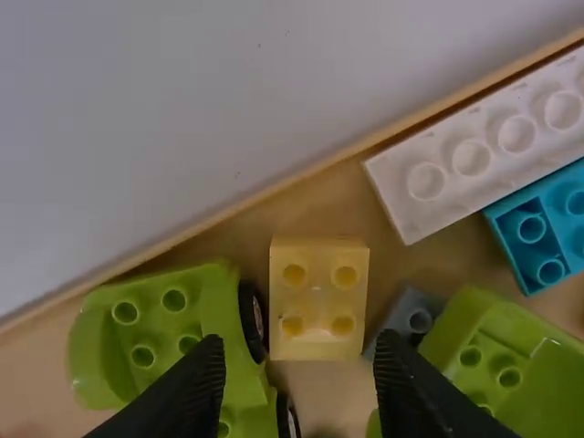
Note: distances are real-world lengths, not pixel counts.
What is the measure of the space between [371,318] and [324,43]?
0.103 m

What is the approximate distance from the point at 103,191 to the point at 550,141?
0.157m

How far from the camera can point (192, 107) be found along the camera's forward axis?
126mm

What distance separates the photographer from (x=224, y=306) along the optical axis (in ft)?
0.372

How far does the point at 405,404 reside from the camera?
7.2 centimetres

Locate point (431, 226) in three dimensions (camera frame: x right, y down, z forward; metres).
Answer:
(0.044, 0.001, 0.120)

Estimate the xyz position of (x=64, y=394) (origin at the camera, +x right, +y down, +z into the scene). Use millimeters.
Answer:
(-97, 71, 145)

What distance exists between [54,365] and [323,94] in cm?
15.0

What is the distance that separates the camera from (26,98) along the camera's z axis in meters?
0.125

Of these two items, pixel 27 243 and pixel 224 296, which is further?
pixel 27 243

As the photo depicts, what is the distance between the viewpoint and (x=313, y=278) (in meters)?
0.119

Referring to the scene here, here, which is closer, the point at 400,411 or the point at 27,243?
the point at 400,411

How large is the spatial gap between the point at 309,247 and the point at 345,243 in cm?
1.4

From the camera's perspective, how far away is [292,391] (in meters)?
0.146

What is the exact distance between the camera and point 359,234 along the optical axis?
0.134 metres

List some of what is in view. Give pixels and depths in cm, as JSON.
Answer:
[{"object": "yellow brick", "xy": [318, 307], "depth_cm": 12.1}]

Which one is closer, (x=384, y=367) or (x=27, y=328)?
(x=384, y=367)

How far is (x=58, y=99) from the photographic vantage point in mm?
125
